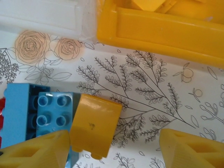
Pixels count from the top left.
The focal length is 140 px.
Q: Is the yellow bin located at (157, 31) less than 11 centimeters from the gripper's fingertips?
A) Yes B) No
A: A
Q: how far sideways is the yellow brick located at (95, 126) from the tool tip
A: left 1.4 centimeters
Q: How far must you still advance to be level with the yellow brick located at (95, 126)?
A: 0.7 centimeters
